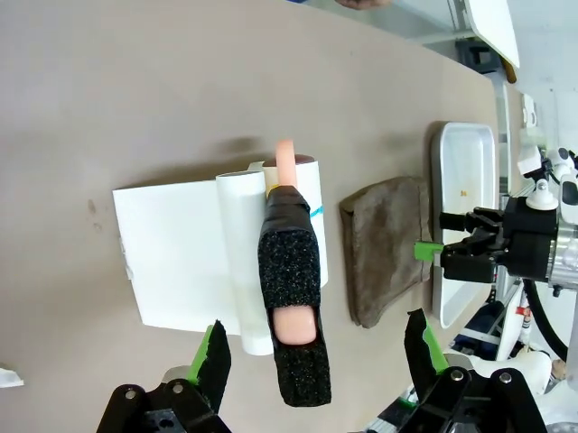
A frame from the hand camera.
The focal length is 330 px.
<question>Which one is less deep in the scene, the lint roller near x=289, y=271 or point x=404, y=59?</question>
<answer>lint roller near x=289, y=271</answer>
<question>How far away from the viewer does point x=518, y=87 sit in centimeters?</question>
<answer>249.2</answer>
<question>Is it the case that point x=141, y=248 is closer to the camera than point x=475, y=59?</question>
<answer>Yes.</answer>
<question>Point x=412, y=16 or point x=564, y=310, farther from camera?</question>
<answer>point x=564, y=310</answer>
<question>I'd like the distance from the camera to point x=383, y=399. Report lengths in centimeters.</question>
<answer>47.9</answer>
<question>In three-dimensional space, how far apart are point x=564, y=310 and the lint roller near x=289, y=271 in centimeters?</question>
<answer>375.2</answer>
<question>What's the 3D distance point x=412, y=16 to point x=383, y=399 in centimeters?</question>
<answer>236.1</answer>
